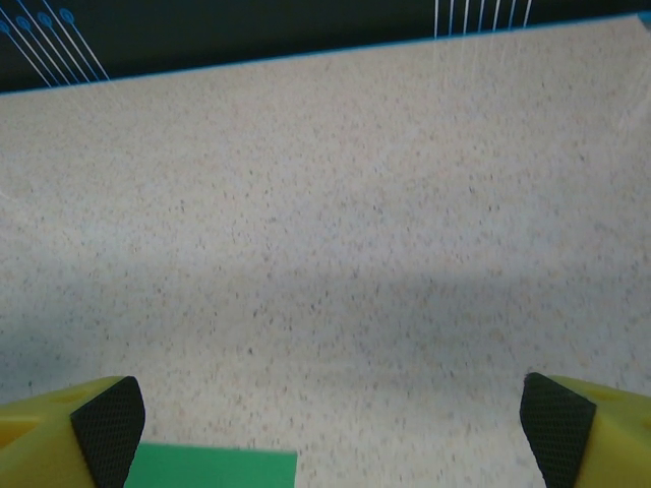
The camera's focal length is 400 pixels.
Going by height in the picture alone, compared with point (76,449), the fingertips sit higher.
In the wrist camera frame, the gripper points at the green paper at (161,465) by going down.
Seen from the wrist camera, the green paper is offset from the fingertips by 12 cm left.
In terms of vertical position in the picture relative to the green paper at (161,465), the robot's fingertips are further up.
